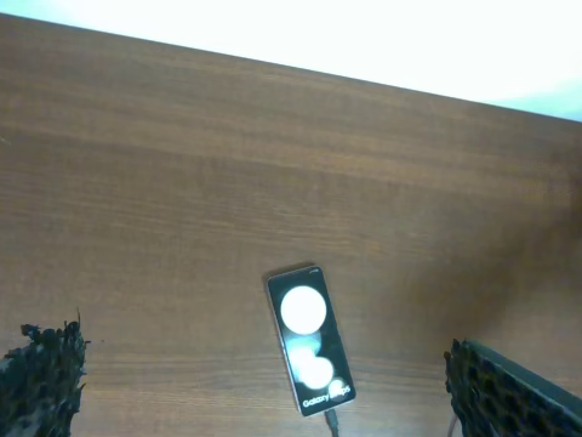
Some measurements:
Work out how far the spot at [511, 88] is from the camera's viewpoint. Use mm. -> Close to 574mm.
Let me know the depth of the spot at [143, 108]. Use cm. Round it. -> The camera is 49cm from the spot at [143, 108].
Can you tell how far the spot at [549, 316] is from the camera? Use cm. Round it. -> 57cm.
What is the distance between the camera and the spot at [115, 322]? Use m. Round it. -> Somewhere near 0.43m.
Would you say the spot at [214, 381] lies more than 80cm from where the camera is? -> no
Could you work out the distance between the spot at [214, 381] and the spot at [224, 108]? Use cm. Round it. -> Just about 34cm.
